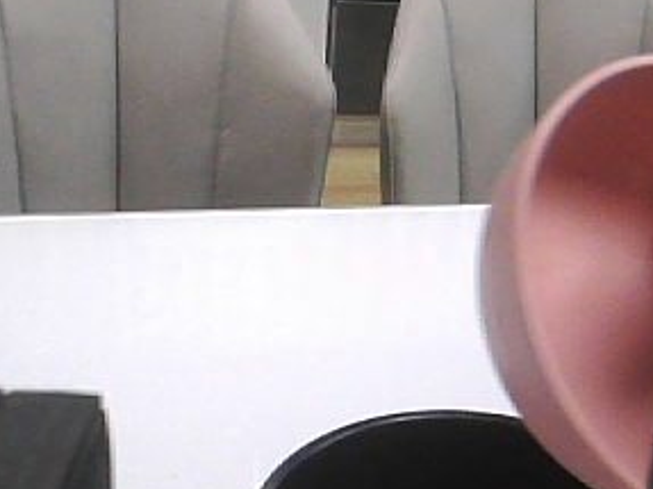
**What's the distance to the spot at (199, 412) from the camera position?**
~64.1 cm

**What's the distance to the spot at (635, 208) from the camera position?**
~34.2 cm

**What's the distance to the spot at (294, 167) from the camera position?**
~131.4 cm

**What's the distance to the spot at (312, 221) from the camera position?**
~91.9 cm

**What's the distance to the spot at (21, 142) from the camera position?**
~131.4 cm

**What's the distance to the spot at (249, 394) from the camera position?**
~66.2 cm

